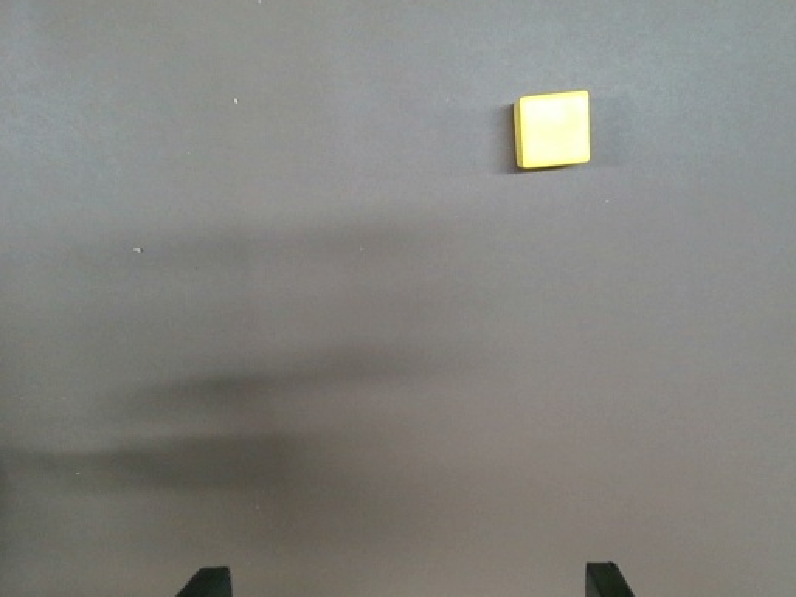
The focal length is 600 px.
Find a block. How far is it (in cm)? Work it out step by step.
Location: (554, 120)
Endpoints: (550, 94), (554, 167)
Size in pixels = √((554 - 550)² + (167 - 94)²) = 73 px
Real size ≈ 5.2 cm
Depth = focal length · real size / size in pixels = 600 · 5.2 / 73 = 42.7 cm
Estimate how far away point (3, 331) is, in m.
0.542
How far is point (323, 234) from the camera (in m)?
0.511
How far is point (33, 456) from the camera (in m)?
0.581
